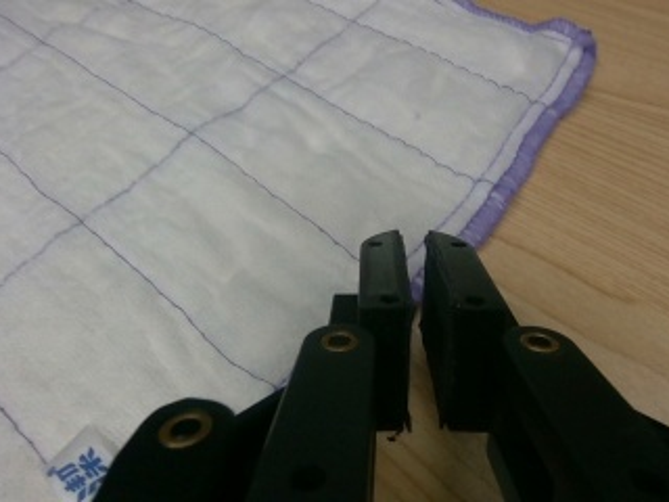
**Question:** Need to know the nearer one: the small blue label at (80, 471) or the spot at pixel (122, 172).
**Answer:** small blue label at (80, 471)

**Question:** If I'm looking through this camera, how far away is the cloth at (187, 157), in millimetres? Number only.
**Answer:** 163

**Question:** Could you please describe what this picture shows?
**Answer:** A black gripper is positioned over the edge of a white cloth with purple stitching, which is lying on a wooden surface.

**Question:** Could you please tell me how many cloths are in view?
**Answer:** One cloth

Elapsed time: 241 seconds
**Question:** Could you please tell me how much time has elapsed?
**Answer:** The elapsed time is 241 seconds.

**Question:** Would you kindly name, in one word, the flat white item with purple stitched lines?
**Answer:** Cloth

**Question:** i need the depth for the spot at pixel (540, 172)
[millimetres] Number only.
**Answer:** 146

